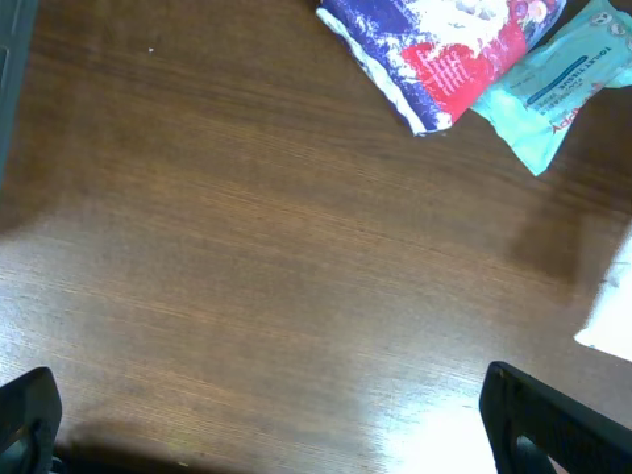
- required lateral move for the mint-green soft packet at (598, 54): right
- fingers to the mint-green soft packet forward along the tool axis: 26.1 cm
